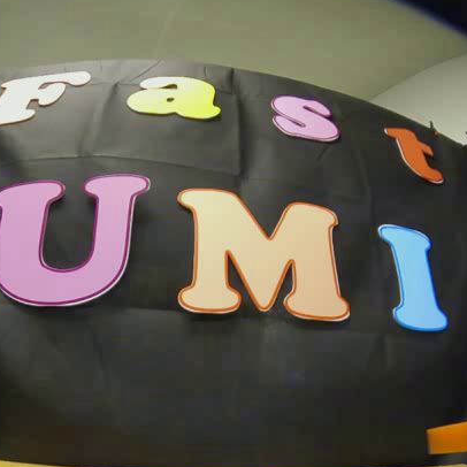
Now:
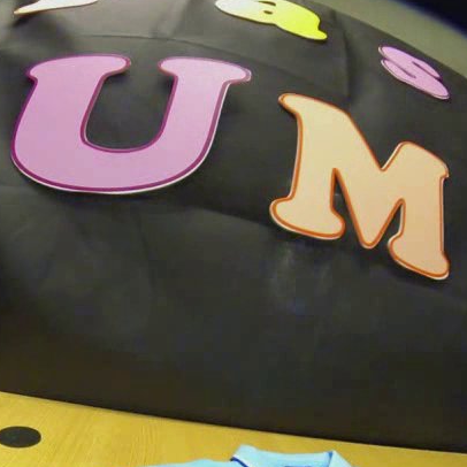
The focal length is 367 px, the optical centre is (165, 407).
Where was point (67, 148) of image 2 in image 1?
[31, 271]
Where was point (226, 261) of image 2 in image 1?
[154, 345]
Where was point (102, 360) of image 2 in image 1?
[77, 429]
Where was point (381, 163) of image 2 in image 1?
[268, 233]
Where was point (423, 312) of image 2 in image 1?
[332, 352]
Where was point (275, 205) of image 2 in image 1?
[181, 294]
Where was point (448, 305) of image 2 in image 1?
[355, 340]
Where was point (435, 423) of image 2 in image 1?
[374, 443]
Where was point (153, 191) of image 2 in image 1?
[93, 300]
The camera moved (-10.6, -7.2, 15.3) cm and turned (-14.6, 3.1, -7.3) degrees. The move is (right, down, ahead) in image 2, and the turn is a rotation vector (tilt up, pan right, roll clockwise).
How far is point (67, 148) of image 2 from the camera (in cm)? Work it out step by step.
Same point in image 1: (31, 271)
Lens distortion: too large to triangulate
Estimated depth ≈ 36.1 cm
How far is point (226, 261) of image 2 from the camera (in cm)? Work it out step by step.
Same point in image 1: (154, 345)
Lens distortion: too large to triangulate
Estimated depth ≈ 43.9 cm
